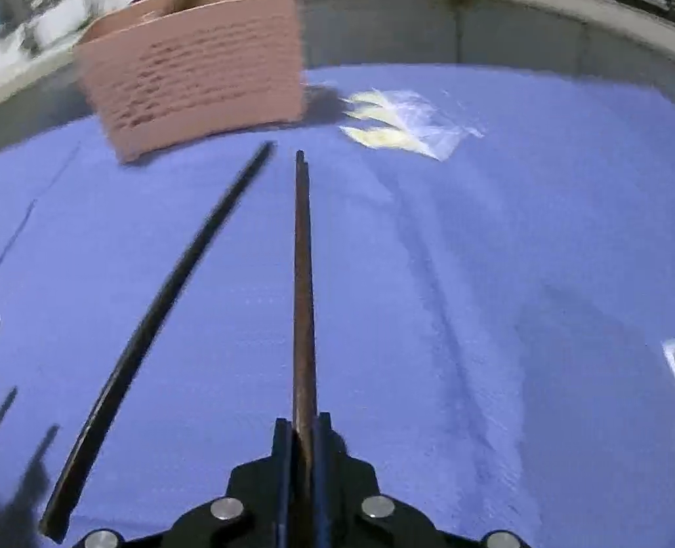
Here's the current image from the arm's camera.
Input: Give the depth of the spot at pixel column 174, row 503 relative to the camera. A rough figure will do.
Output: Around 4 in.
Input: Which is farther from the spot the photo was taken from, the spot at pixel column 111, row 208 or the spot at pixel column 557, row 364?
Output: The spot at pixel column 111, row 208.
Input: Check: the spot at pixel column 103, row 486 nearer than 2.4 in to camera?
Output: no
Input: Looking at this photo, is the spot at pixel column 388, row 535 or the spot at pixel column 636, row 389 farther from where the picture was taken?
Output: Looks like the spot at pixel column 636, row 389.
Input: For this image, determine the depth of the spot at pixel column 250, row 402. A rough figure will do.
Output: The spot at pixel column 250, row 402 sits about 5 in away.
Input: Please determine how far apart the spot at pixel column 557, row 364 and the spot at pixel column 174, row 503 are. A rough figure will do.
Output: They're about 6 in apart.
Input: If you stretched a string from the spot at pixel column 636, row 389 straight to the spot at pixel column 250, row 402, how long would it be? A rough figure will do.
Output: Roughly 6 in in a straight line.
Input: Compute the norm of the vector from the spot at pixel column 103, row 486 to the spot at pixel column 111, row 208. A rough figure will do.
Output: 7 in
